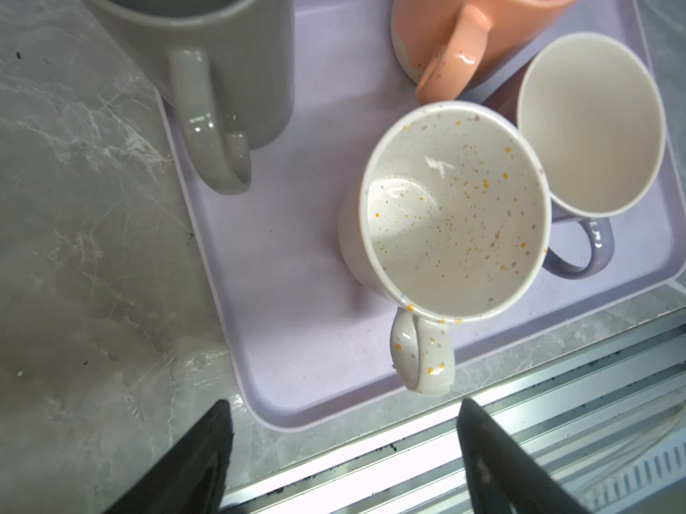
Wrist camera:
<question>How much do I need to move up or down, in my own frame, to center the gripper on the grey cup seen at (x=211, y=50)? A rough figure will do.</question>
<answer>10 cm up</answer>
<question>How far in front of the tool tip does the grey cup seen at (x=211, y=50) sit along the approach axis, ignoring sideways offset? A rough figure will do.</question>
<answer>~6 cm</answer>
<question>The grey cup seen at (x=211, y=50), relative to the gripper: left side or right side?</question>
<answer>left</answer>
